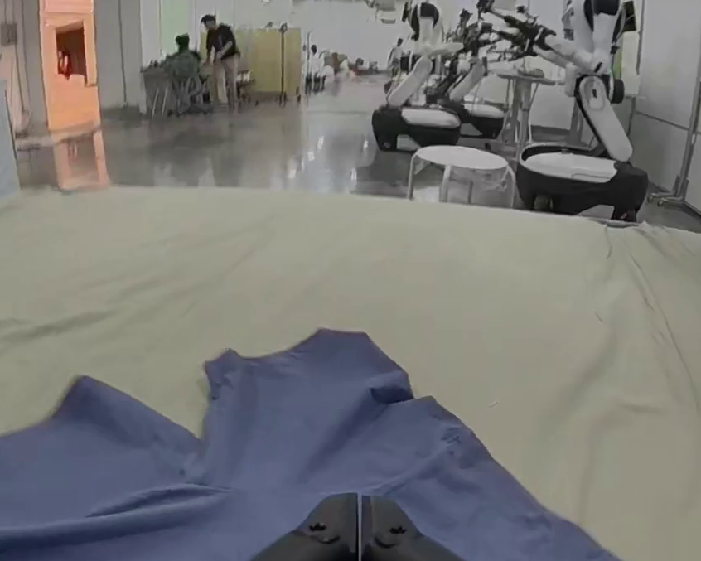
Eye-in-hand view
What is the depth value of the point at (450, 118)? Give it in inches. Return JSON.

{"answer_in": 143.4}

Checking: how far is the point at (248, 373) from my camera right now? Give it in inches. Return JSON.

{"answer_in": 15.5}

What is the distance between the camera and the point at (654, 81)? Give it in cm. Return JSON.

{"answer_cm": 311.1}

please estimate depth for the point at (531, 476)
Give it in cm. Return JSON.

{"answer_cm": 31.7}

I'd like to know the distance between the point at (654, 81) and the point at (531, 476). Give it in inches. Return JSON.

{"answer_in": 159.3}

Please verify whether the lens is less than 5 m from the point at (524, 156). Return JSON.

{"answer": true}

